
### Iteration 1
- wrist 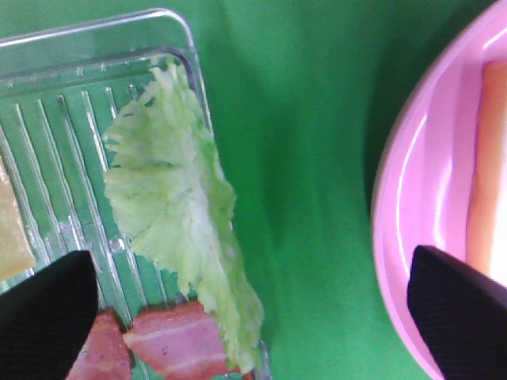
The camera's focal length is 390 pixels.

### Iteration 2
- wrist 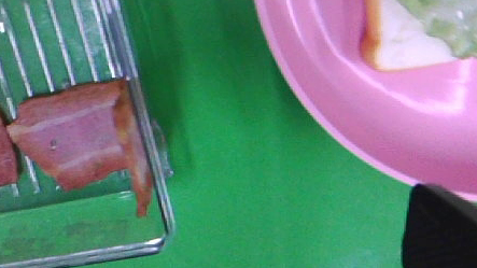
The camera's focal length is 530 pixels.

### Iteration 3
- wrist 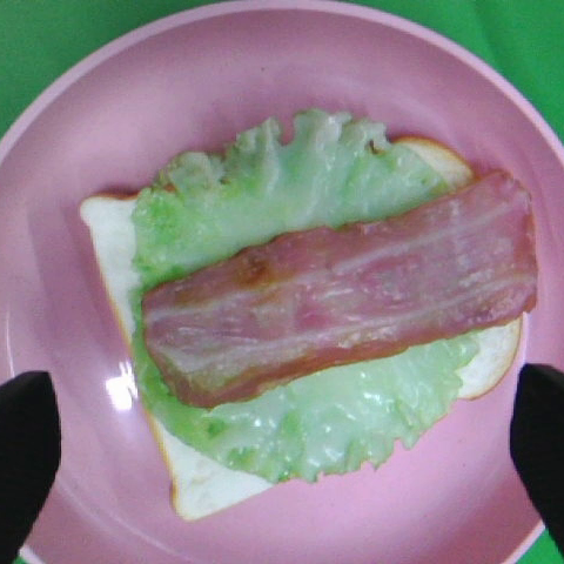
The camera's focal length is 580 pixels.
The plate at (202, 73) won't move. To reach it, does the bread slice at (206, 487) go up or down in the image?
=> up
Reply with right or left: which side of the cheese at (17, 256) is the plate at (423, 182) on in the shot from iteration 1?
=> right
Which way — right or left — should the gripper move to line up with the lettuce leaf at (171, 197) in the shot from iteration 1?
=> left
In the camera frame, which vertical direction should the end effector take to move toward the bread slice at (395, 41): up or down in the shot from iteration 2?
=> up
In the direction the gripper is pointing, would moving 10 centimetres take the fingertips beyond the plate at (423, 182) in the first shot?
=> yes
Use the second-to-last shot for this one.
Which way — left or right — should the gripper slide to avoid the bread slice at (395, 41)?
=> left
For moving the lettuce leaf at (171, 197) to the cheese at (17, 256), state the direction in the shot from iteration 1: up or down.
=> down
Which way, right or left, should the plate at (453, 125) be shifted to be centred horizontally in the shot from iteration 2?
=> left
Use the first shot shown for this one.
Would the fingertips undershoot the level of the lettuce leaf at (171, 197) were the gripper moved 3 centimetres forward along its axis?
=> yes
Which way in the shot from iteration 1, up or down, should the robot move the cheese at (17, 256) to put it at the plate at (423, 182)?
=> up
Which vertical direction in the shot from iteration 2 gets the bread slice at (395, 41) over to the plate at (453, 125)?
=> down
